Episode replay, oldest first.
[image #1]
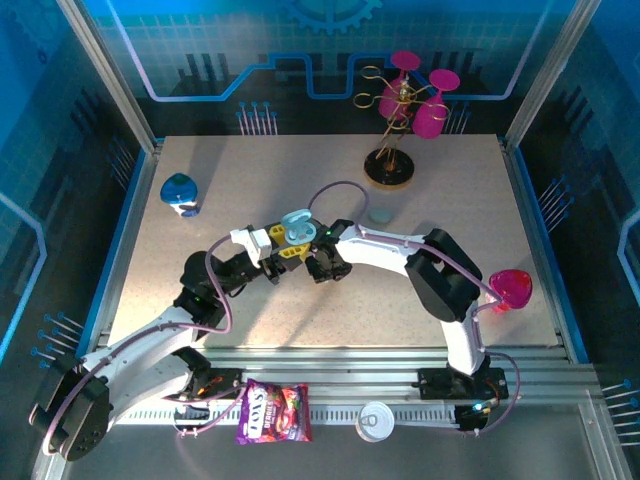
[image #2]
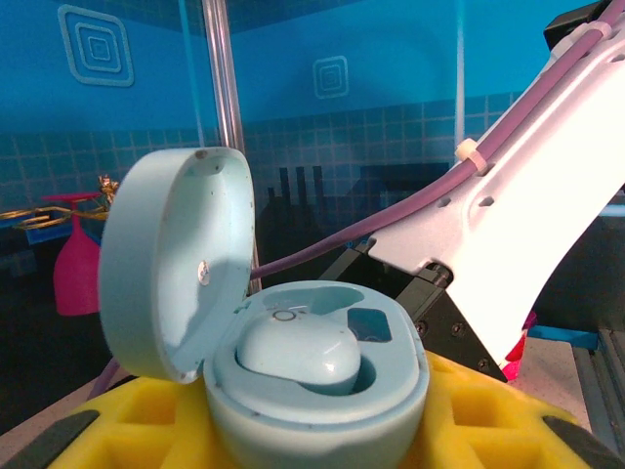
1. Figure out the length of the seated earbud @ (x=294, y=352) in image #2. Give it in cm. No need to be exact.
2 cm
